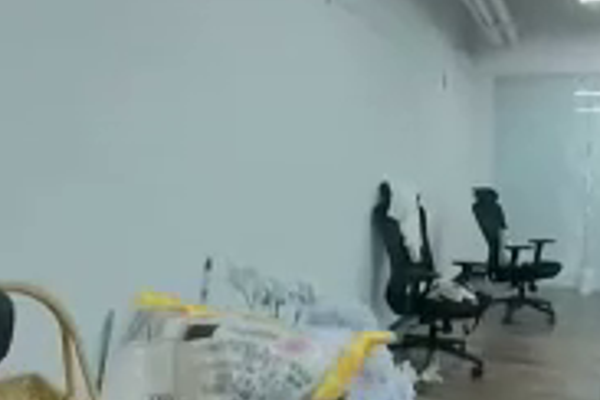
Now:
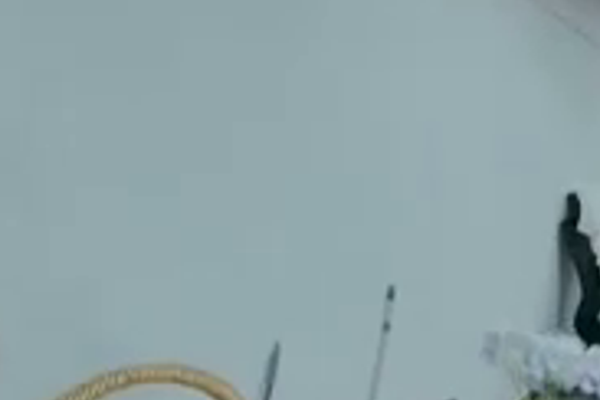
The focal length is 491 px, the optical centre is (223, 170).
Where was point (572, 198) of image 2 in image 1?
[384, 187]
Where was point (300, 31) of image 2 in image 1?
[135, 30]
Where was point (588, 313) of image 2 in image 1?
[397, 286]
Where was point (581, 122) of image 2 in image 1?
[395, 122]
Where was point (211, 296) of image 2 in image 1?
[47, 269]
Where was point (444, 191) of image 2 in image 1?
[263, 178]
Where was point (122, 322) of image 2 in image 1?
out of view
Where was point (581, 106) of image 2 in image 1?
[396, 107]
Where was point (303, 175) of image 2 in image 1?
[132, 160]
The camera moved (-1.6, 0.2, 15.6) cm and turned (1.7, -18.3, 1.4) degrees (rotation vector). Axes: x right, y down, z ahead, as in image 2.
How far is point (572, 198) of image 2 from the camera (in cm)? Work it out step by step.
Same point in image 1: (384, 187)
Lens distortion: too large to triangulate
Estimated depth ≈ 236.3 cm
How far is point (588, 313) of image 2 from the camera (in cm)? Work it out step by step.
Same point in image 1: (397, 286)
Lens distortion: too large to triangulate
Estimated depth ≈ 214.2 cm
